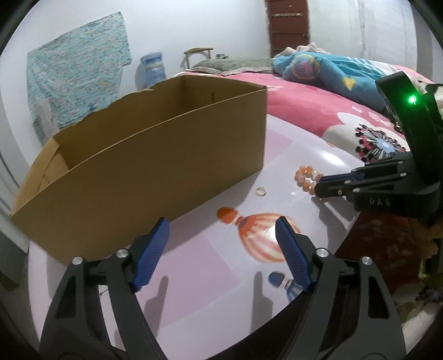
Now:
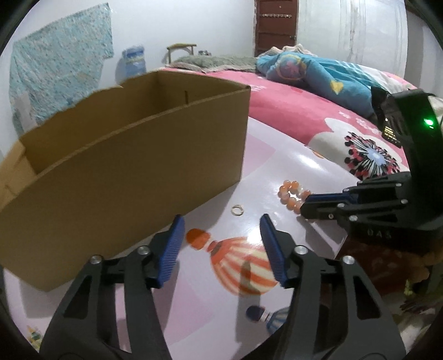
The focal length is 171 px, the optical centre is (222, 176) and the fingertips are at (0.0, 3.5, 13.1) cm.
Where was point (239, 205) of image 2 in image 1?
[262, 188]
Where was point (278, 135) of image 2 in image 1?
[294, 128]
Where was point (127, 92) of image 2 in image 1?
[157, 95]
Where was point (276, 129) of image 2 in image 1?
[292, 124]
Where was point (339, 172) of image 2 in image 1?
[350, 160]
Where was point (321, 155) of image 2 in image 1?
[333, 145]
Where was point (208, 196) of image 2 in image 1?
[234, 182]
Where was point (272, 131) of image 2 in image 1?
[288, 125]
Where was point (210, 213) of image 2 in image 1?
[237, 194]
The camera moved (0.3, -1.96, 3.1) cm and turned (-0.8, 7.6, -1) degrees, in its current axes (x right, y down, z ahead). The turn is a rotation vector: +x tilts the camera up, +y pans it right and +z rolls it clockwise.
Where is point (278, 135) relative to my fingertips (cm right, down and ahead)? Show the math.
Same point in image 1: (294, 128)
Lens distortion: small
Corrected for the turn = (294, 128) rotated by (0.8, -7.6, 1) degrees = (270, 129)
Shift in x = 270 - 278 = -8 px, too small to triangulate
Depth ~ 25.9 cm
Right of the camera ~ 9.0 cm
Down from the camera ~ -6.6 cm
Offset = (right, down, depth) - fingertips = (9.0, -6.6, 25.9) - (0.0, 3.5, 13.1) = (9.0, -10.1, 12.8) cm
Between the fingers? no
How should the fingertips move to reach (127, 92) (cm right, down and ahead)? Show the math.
Same point in image 1: (157, 95)
Lens distortion: too large to triangulate
Depth ~ 23.3 cm
Right of the camera ~ -16.3 cm
Down from the camera ~ -14.4 cm
Offset = (right, down, depth) - fingertips = (-16.3, -14.4, 23.3) - (0.0, 3.5, 13.1) = (-16.3, -17.9, 10.2) cm
Between the fingers? no
